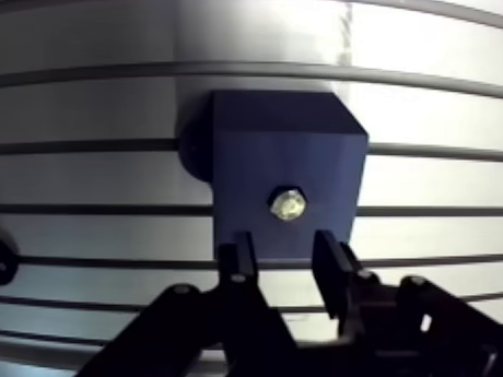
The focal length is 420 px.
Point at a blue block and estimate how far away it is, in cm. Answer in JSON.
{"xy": [279, 133], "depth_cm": 18.9}
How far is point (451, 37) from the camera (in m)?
0.22
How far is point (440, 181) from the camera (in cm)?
27.5
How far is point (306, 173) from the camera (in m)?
0.20
